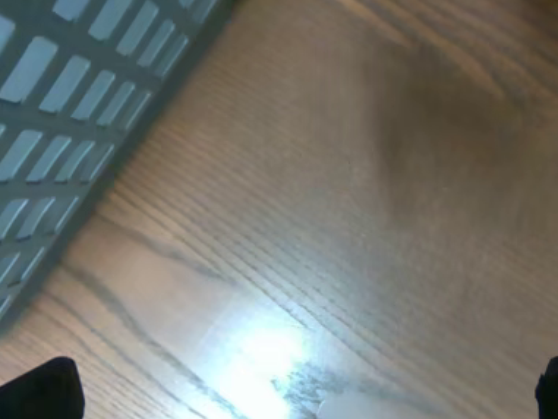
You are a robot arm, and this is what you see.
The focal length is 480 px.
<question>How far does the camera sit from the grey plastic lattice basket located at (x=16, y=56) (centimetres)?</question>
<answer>16.3</answer>
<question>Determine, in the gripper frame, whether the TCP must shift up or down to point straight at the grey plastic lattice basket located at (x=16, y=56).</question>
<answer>up</answer>
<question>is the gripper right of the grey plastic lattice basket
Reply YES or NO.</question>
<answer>YES</answer>
